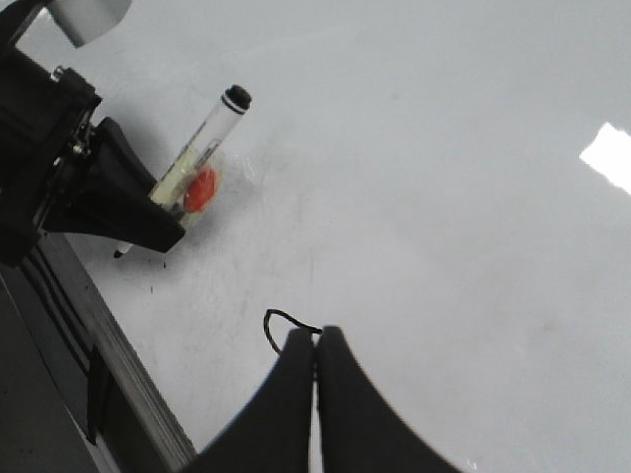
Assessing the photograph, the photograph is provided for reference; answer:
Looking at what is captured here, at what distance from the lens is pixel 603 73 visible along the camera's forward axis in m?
0.286

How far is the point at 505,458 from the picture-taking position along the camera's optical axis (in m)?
0.260

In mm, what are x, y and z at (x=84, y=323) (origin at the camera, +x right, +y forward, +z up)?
(-163, 357, -61)

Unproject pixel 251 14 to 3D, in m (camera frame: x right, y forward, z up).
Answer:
(-0.049, 0.380, 0.169)

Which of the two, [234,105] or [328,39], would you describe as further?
[328,39]

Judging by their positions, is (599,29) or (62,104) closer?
(62,104)

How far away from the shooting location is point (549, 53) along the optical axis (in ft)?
0.980

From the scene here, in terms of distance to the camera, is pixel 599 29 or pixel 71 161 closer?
pixel 71 161

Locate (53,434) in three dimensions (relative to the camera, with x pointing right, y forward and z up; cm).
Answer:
(-56.1, 109.0, -42.4)

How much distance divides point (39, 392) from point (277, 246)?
1.049 m

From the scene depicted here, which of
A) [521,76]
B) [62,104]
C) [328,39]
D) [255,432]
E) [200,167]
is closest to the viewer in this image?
[255,432]

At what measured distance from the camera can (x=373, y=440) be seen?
69mm

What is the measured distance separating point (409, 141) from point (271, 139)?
0.097m

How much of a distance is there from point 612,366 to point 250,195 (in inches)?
9.20

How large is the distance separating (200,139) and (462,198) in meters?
0.154

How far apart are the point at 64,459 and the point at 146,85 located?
3.191 feet

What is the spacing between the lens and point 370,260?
0.306 meters

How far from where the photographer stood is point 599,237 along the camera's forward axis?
0.269 m

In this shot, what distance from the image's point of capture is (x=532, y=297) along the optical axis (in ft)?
0.894

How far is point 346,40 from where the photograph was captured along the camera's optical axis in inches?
13.67

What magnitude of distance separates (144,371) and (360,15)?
284 millimetres

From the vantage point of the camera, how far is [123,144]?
0.919ft

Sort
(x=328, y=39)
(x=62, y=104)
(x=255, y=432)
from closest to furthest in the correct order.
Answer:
(x=255, y=432) → (x=62, y=104) → (x=328, y=39)
